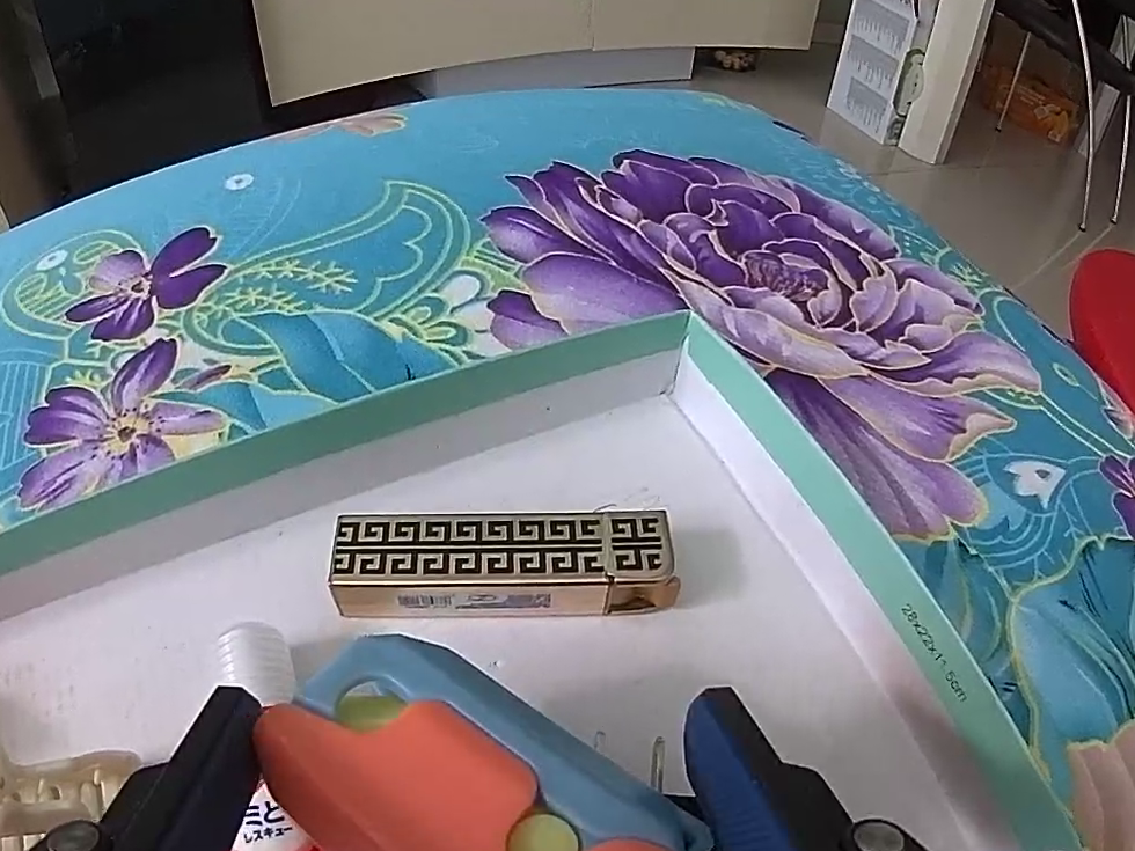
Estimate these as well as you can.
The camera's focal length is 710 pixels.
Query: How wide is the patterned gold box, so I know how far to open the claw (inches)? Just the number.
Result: 0.9
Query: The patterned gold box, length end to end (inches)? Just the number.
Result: 3.1
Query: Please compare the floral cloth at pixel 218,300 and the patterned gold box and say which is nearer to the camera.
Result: patterned gold box
